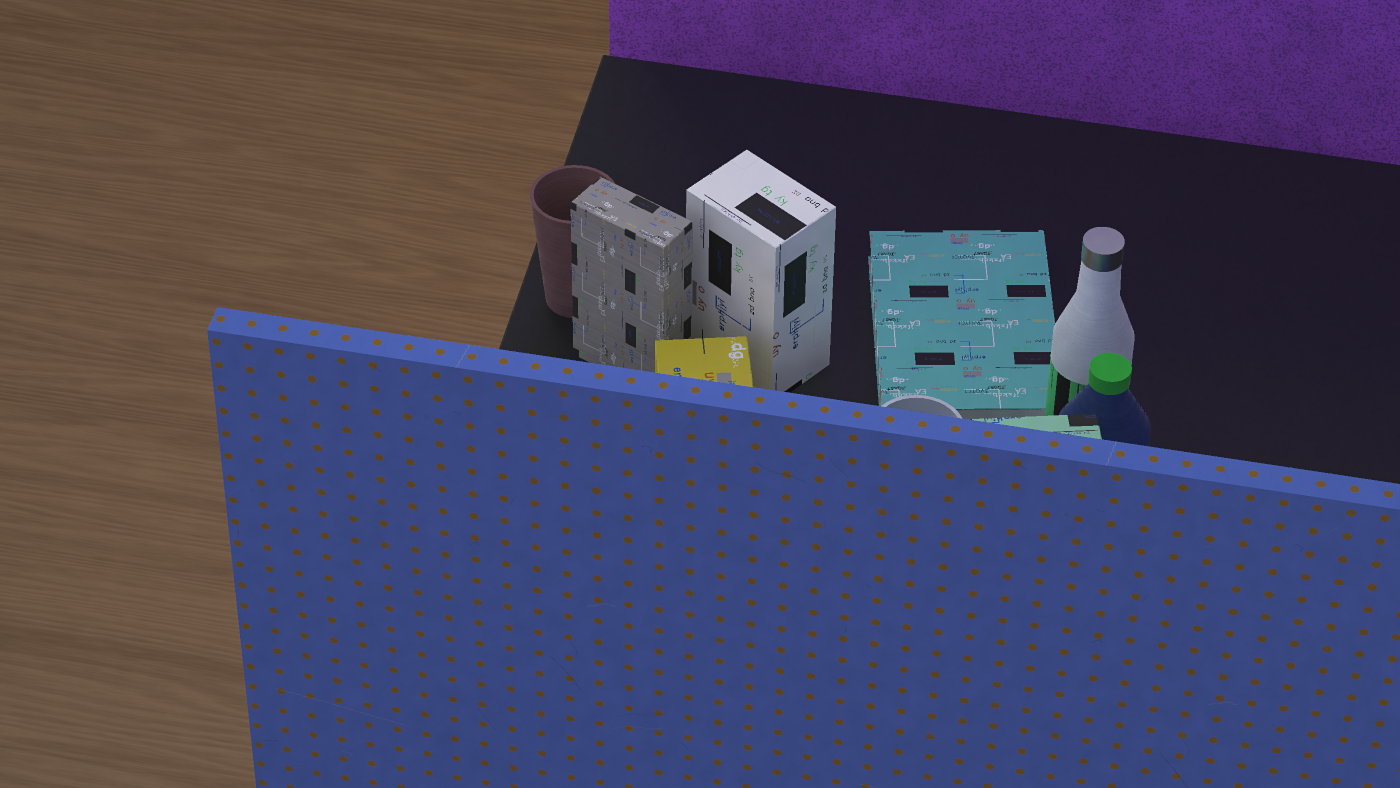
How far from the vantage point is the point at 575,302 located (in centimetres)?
305.0

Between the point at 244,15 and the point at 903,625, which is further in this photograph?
the point at 244,15

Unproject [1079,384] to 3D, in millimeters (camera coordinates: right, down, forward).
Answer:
(279, -7, 2908)

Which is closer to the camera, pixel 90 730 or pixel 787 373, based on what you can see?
pixel 787 373

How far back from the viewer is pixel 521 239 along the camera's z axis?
14.846 feet

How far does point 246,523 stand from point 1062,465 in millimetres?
509

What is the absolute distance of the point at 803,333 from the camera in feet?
9.95

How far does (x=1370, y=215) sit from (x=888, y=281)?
0.41 m

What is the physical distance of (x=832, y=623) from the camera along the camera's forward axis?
2.34m

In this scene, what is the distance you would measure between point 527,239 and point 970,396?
1.57 meters

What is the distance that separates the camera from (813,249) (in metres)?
2.98

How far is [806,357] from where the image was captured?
10.017ft

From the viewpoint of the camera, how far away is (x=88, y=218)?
14.910 feet

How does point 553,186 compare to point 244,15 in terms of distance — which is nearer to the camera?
point 553,186

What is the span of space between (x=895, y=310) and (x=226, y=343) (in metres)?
0.91

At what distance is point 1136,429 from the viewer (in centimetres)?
283.0

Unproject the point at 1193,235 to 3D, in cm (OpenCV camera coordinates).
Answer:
(39.9, -12.8, 319.8)
